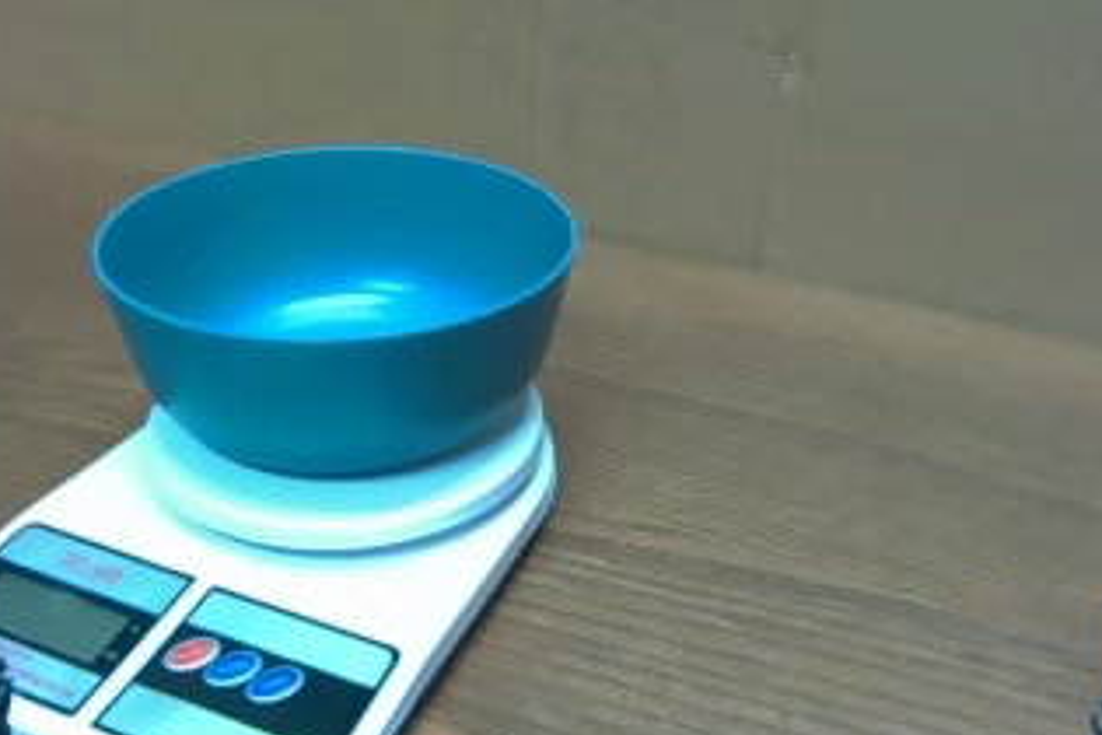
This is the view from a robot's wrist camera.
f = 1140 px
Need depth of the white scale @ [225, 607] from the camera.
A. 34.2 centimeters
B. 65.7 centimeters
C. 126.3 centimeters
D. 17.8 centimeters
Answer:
A
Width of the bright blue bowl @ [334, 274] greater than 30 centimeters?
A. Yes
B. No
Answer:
B
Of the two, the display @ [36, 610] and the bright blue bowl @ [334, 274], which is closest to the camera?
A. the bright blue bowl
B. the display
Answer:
B
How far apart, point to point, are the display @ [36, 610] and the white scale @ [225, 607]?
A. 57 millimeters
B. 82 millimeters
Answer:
A
